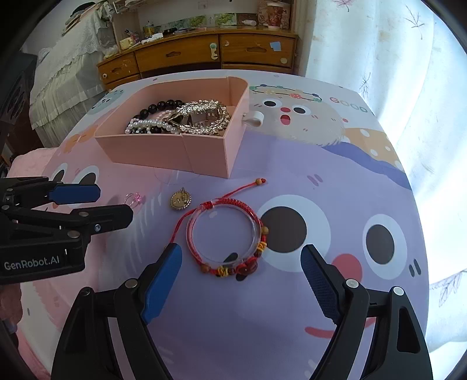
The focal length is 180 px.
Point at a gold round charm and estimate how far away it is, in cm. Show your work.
Location: (181, 200)
Endpoints: (171, 209), (188, 192)
Size in the image = √((188 − 171)² + (209 − 192)²) = 24 px
True size ≈ 2.1 cm
Distance from the camera = focal length × true size / size in the image = 180 × 2.1 / 24 = 15.8 cm
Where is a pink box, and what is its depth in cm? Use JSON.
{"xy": [163, 152], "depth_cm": 15.3}
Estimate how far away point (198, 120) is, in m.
0.19
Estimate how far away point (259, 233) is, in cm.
13.6
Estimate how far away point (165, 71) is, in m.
0.72
